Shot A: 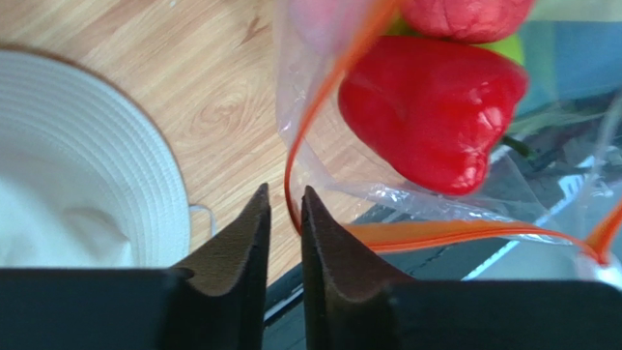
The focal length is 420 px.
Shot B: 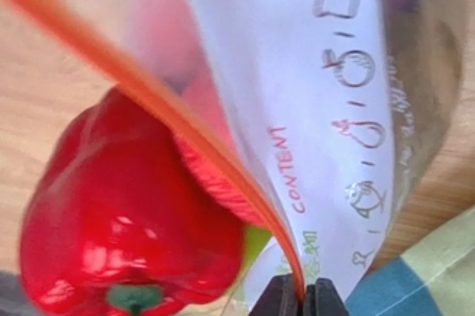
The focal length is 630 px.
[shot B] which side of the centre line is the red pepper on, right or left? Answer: Left.
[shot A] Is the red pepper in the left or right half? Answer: Right.
